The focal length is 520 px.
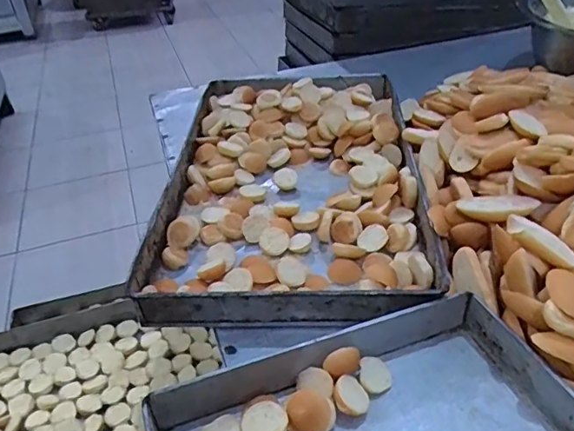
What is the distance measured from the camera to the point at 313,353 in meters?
0.534

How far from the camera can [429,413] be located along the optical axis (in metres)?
0.518

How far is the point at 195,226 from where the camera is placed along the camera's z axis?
2.434 ft

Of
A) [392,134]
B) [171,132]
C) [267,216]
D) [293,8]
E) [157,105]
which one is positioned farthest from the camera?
[293,8]

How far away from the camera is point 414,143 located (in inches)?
31.73

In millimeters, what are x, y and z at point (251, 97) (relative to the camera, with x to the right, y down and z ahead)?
(-67, -221, 979)

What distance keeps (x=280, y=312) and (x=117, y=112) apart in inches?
72.76

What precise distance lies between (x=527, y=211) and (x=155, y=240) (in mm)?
465

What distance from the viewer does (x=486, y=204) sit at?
2.018 feet

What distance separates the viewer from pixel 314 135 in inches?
36.27

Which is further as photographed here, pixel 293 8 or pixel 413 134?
pixel 293 8

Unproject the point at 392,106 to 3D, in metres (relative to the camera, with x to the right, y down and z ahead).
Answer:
(0.190, -0.196, 0.940)

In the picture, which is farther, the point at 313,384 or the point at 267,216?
the point at 267,216

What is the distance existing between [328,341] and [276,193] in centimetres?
34.2

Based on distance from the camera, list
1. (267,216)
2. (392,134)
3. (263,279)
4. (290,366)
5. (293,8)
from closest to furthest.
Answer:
(290,366)
(263,279)
(267,216)
(392,134)
(293,8)

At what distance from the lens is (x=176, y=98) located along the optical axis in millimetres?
1130

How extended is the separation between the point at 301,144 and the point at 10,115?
2.145 metres

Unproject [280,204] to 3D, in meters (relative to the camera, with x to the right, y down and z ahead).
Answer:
(-0.011, -0.016, 0.790)

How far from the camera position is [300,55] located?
1.427 metres

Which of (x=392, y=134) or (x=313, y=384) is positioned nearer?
(x=313, y=384)

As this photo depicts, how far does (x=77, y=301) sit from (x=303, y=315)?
0.676 meters

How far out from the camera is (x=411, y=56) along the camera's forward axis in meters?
1.209

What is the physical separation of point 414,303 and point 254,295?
17.5 centimetres
